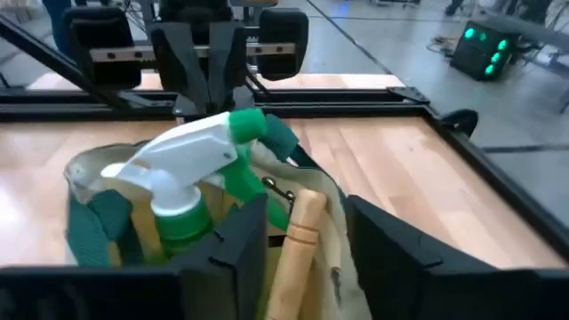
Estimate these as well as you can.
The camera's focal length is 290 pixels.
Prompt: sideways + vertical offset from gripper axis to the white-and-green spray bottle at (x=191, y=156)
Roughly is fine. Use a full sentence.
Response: You point straight at the white-and-green spray bottle at (x=191, y=156) after moving 55mm to the left and 8mm up.

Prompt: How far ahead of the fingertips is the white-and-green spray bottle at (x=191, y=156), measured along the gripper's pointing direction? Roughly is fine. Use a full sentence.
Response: Along the gripper's pointing direction, the white-and-green spray bottle at (x=191, y=156) lies ahead of the fingertips by 35mm.

